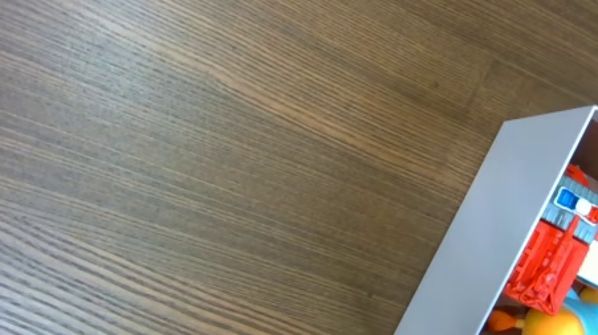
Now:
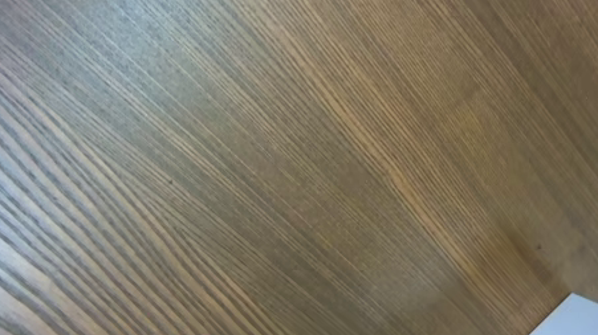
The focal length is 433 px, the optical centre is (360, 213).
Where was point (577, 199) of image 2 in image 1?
[460, 9]
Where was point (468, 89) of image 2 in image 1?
out of view
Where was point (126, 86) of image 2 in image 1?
out of view
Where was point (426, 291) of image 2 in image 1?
[317, 184]
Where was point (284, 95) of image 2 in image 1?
[55, 41]
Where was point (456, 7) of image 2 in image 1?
out of view
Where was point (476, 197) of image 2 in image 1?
[328, 59]
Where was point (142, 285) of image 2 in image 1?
[13, 285]
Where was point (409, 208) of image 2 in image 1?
[252, 102]
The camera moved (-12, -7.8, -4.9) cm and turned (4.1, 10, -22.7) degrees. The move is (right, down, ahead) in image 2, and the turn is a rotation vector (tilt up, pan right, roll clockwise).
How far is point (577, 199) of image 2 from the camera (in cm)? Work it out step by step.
Match in image 1: (460, 9)
Lens distortion: small
Without the rotation = (460, 9) rotated by (-4.1, -10, 22.7) degrees = (443, 88)
Shift in x = 443 − 577 = -134 px
Pixels from centre = 443 − 360 = 83 px
Depth = (focal length × move right − pixels from centre × move ahead) / shift = (433 × (-12) − 83 × (-4.9)) / (-134) = (-5196 − (-406.7)) / (-134) = -4789.3 / (-134) = 35.7 cm
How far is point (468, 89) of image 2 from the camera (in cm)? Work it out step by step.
Match in image 1: out of view, so can't triangulate
Estimated depth ≈ 31.3 cm
